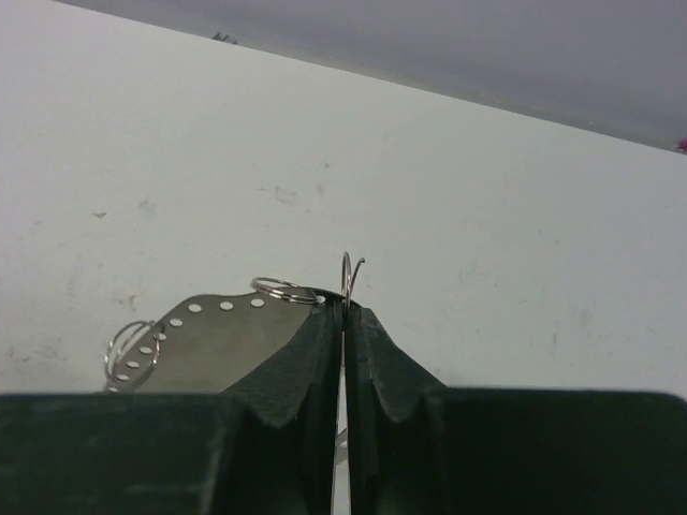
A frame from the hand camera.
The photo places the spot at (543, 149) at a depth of 49.1 centimetres.
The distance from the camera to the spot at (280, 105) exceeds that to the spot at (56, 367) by 17.9 centimetres.
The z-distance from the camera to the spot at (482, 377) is 34.1 centimetres.
